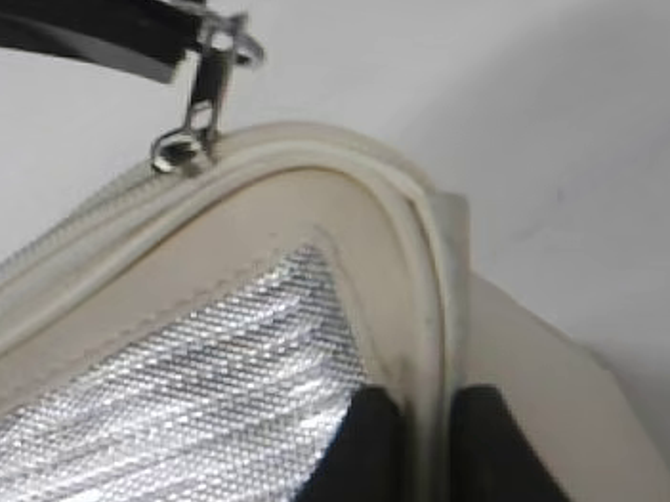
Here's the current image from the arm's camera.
1. Farther one, the spot at (371, 495) or the spot at (661, 146)?
the spot at (661, 146)
2. Checking: how far is the spot at (560, 245) from my camera right now?
27.2 cm
3. Could you tell me how far apart the spot at (560, 245) and the spot at (661, 146) really are?
4.1 cm
4. For the spot at (10, 184) and the spot at (628, 384), which is farther from the camera?
the spot at (10, 184)
5. What is the Euclidean distance between the spot at (613, 363) and the spot at (628, 392)?
0.9 cm
6. How far back from the lens is the spot at (613, 363)?
25.1 cm
7. How far away does the spot at (628, 392) sit from the point where this was shot?
24.6 cm
